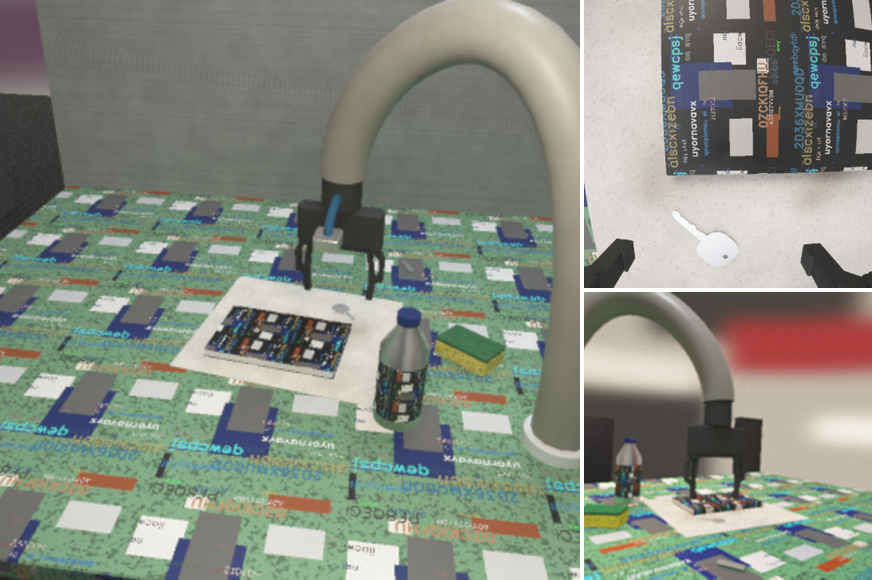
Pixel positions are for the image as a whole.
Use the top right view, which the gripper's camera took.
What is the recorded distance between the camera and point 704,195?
174 millimetres

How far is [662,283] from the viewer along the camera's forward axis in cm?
18.6

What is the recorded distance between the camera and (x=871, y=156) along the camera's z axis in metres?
0.157

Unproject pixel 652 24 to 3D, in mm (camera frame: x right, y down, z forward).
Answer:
(-49, -80, 154)

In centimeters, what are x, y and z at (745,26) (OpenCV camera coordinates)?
(1.1, -7.0, 14.3)

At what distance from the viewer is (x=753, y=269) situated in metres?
0.184

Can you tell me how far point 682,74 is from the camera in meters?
0.147

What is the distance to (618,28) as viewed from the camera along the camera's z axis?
0.154 m

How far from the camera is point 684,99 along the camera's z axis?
15.0cm

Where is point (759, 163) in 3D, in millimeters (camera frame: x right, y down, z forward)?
(20, 12, 157)

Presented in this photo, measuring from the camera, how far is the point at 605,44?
15.6cm

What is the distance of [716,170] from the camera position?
0.515 ft
